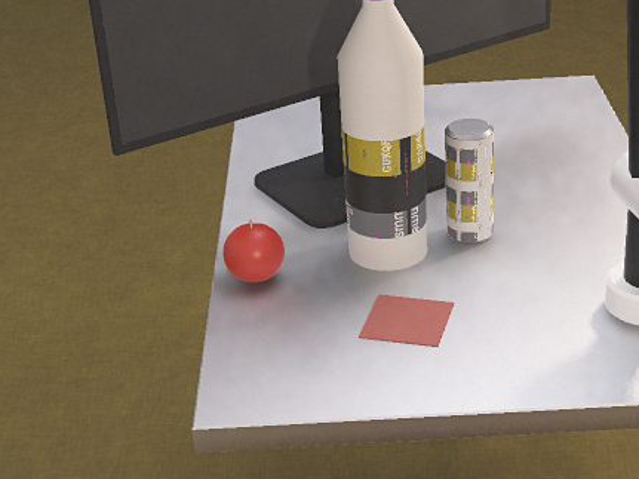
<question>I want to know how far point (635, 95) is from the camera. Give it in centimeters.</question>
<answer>Roughly 110 cm.</answer>
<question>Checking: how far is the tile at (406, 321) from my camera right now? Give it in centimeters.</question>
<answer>Roughly 123 cm.</answer>
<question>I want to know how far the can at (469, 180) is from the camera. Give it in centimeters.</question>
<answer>Roughly 131 cm.</answer>
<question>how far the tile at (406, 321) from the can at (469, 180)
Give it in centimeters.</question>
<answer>Roughly 19 cm.</answer>
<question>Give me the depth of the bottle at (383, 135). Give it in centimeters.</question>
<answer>Roughly 124 cm.</answer>
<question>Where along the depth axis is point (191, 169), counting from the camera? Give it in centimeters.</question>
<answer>Roughly 298 cm.</answer>
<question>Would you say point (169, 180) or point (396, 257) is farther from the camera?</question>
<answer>Point (169, 180).</answer>
